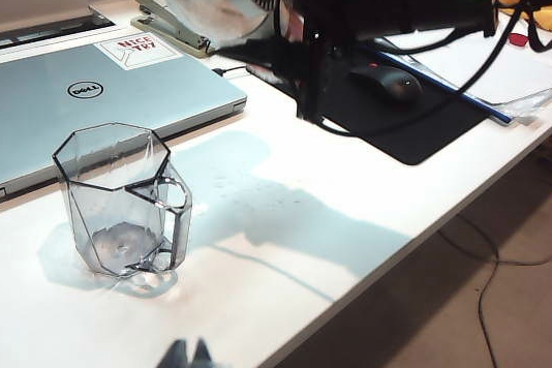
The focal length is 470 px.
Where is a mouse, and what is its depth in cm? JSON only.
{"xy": [393, 84], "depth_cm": 62.3}
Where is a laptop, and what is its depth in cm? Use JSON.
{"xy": [0, 118], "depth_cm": 49.6}
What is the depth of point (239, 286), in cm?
38.1
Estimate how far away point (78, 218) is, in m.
0.34
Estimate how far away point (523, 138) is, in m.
0.60
